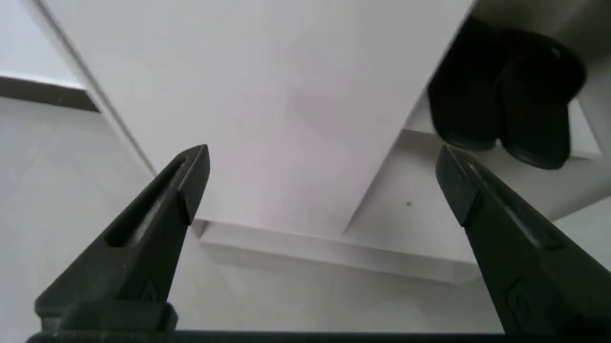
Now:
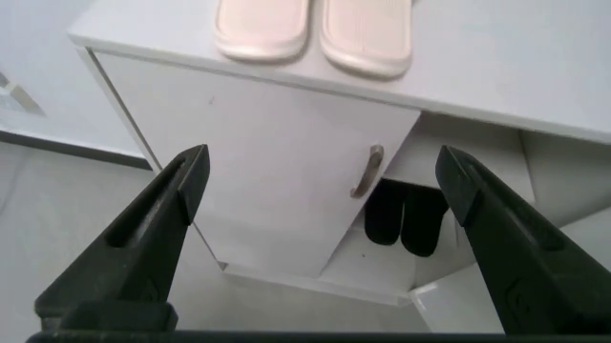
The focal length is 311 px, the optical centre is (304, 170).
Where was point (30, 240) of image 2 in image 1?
out of view
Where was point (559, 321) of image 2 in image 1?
on the gripper
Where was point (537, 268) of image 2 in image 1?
on the gripper
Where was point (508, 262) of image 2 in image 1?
on the gripper
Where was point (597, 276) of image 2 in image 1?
on the gripper
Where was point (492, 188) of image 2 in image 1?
on the gripper
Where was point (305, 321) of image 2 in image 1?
[320, 309]
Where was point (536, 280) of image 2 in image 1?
on the gripper
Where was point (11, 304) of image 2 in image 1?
out of view
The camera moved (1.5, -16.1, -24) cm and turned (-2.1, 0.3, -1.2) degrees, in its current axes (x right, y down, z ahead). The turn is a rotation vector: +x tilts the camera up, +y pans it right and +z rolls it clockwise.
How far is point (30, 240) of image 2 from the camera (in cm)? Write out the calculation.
Same point in image 1: out of view, so can't triangulate
Depth ≈ 82.0 cm
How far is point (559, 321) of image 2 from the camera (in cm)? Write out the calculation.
Same point in image 1: it moves with the camera, so can't triangulate
Depth ≈ 6.6 cm
